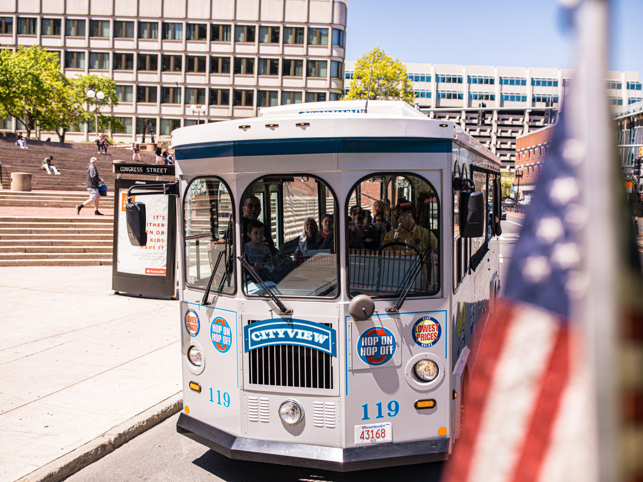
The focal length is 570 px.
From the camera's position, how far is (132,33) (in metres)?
66.4

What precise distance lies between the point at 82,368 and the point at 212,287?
375cm

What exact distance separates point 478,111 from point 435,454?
23.0 metres

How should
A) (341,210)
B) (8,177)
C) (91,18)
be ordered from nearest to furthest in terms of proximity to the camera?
(341,210)
(8,177)
(91,18)

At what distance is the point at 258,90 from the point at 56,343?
2384 inches

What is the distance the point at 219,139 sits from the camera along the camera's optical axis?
15.2 feet

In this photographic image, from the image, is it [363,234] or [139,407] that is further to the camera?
[139,407]

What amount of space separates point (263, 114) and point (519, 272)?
15.5 feet

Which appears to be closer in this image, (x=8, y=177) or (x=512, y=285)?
(x=512, y=285)

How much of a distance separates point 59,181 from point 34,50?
105 feet

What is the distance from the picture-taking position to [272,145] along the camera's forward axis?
4.50 metres

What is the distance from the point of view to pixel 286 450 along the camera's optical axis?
454cm

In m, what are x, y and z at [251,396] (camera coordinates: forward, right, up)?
(4.70, -0.57, -1.27)

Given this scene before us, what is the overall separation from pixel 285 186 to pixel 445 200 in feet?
4.23

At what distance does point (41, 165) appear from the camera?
33995 mm

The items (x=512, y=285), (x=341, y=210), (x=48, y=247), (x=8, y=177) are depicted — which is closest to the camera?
(x=512, y=285)

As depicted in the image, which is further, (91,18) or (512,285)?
(91,18)

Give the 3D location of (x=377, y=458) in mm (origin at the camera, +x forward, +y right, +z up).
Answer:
(4444, 434, -1689)

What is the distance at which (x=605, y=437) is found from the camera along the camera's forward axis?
36.0 inches

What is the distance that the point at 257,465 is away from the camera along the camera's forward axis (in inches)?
213

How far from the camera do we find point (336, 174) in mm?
4453

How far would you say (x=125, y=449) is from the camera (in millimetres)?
5690

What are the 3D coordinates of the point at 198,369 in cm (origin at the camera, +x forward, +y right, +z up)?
(502, -107, -113)
